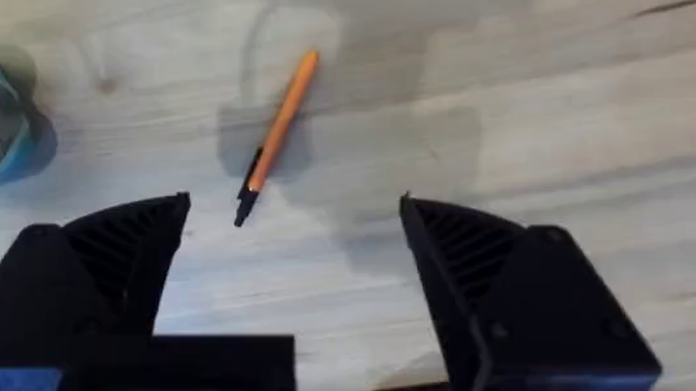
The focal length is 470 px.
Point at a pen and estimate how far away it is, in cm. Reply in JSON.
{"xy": [276, 133], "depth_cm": 34.9}
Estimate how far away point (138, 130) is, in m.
0.361
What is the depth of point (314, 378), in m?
0.403
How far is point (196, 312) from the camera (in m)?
0.395
